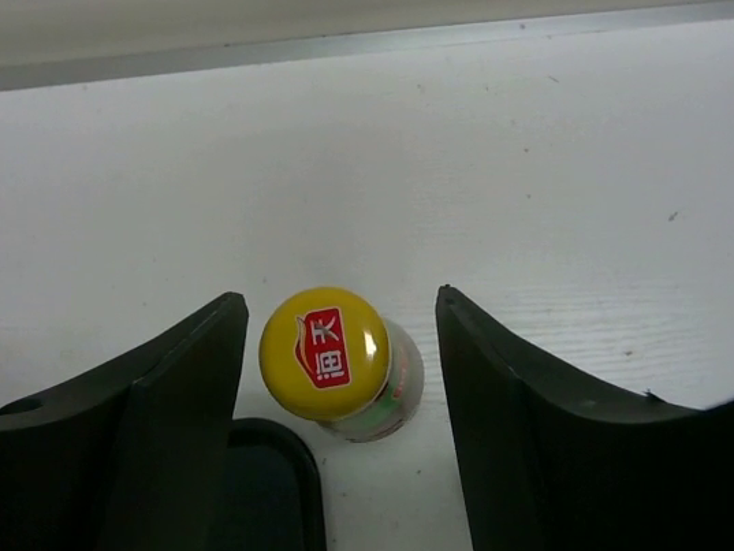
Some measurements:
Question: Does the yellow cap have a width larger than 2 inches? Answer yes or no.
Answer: no

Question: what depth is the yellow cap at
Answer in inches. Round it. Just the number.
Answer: 5

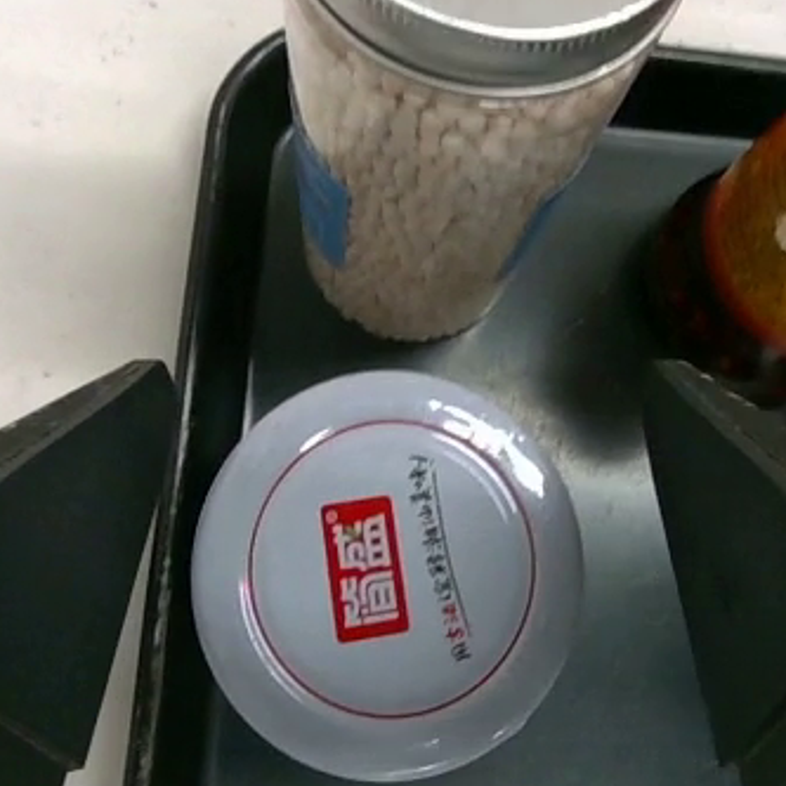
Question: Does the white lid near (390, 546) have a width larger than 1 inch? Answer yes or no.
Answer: yes

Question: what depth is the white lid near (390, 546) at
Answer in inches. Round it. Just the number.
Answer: 6

